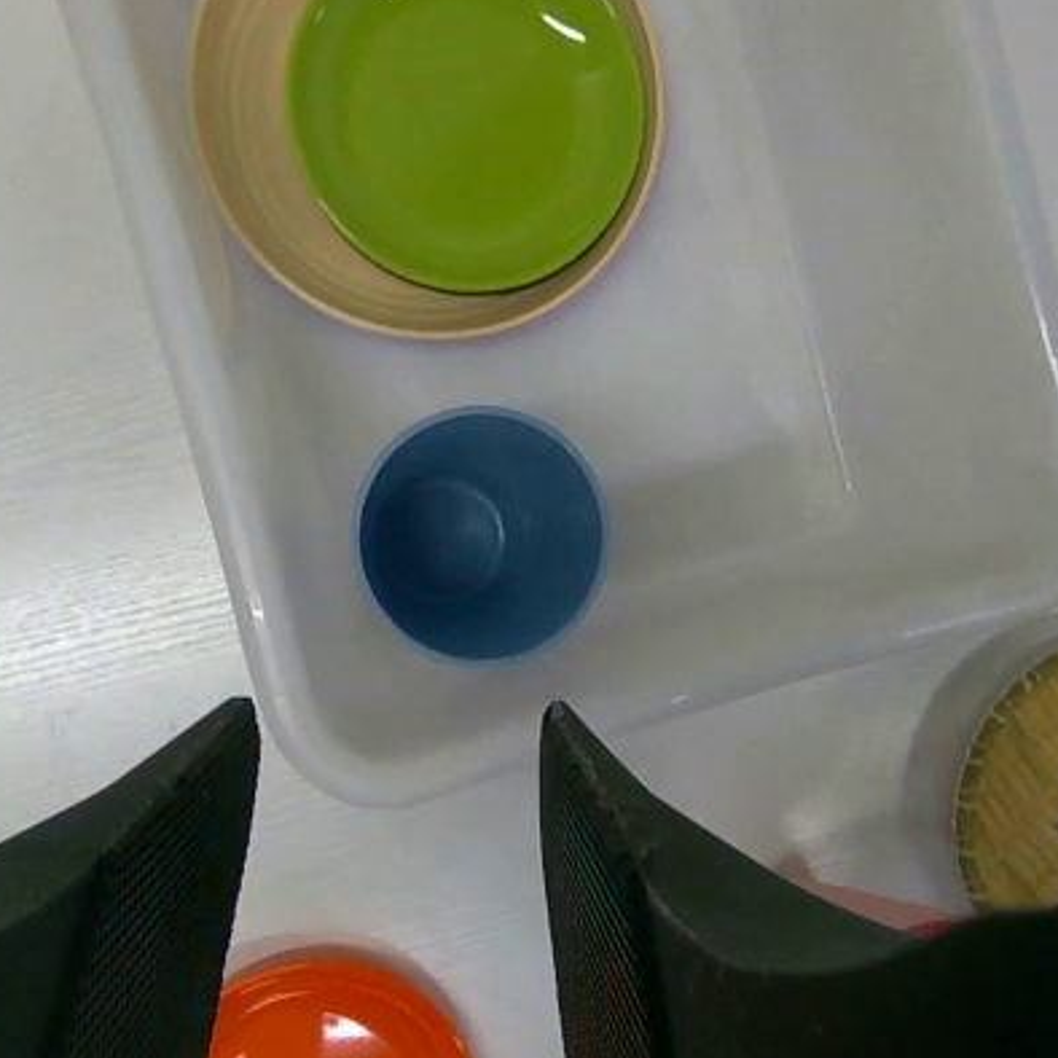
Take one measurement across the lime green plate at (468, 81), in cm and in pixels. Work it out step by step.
Real size: about 14.9 cm
Edges: (291, 116), (643, 116)
Size in pixels = 643 - 291 = 352 px
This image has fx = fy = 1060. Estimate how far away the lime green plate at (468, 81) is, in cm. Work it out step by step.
Distance from the camera = focal length * real size / size in pixels = 1060 * 14.9 / 352 = 44.9 cm
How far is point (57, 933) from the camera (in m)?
0.075
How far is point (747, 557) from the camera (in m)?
0.493
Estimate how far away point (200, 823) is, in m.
0.110
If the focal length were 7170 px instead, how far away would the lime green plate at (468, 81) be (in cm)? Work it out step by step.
Distance from the camera = focal length * real size / size in pixels = 7170 * 14.9 / 352 = 303.5 cm
